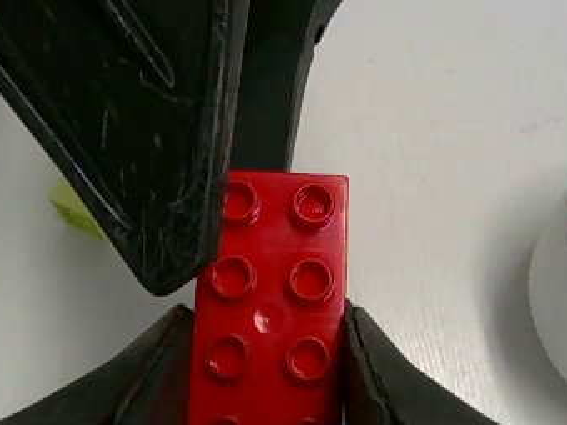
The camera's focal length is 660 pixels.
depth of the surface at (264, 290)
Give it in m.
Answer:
Maybe 0.134 metres.
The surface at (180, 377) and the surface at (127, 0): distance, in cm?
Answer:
Roughly 7.0 centimetres.
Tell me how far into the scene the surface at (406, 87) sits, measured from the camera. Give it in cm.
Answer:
That's 43.1 centimetres.
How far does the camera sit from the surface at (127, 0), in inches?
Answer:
Maybe 4.7 inches.
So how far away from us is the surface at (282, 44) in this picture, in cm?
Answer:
Its depth is about 17.9 centimetres.
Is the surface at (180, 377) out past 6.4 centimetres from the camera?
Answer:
Yes.
